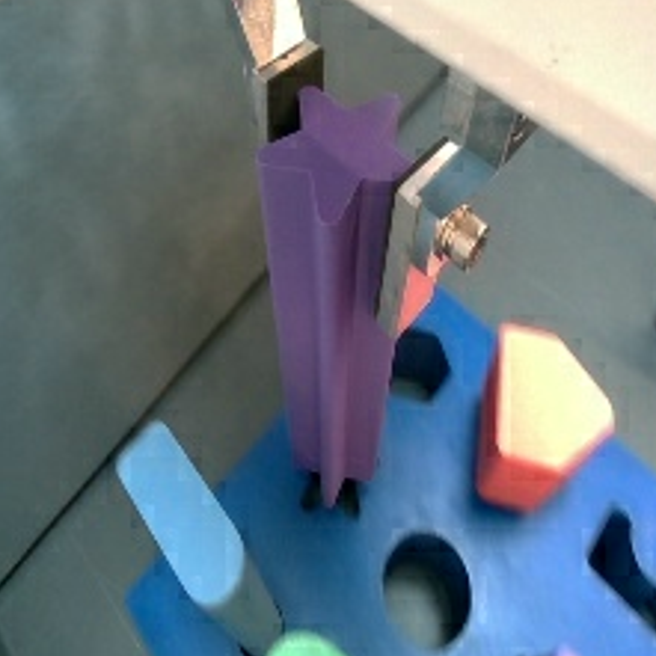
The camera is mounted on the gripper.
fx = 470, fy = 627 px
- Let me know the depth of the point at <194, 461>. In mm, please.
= 313
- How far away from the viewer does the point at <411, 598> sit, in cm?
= 26.6
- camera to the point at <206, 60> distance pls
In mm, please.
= 344
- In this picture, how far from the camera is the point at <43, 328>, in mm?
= 285
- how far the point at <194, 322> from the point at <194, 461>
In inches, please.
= 3.1
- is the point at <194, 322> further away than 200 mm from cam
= yes
